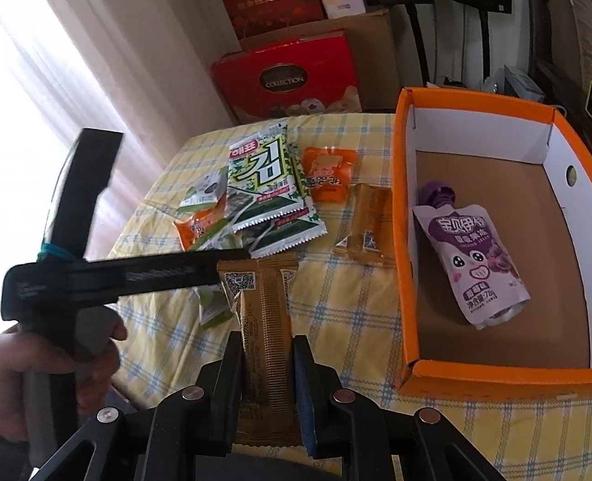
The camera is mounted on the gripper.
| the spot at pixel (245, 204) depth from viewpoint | 256mm |
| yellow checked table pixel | (347, 325) |
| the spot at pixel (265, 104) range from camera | 647mm |
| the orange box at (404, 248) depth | 134mm |
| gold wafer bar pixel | (262, 311) |
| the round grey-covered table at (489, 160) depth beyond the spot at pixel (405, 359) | not in frame |
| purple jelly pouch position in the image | (473, 256) |
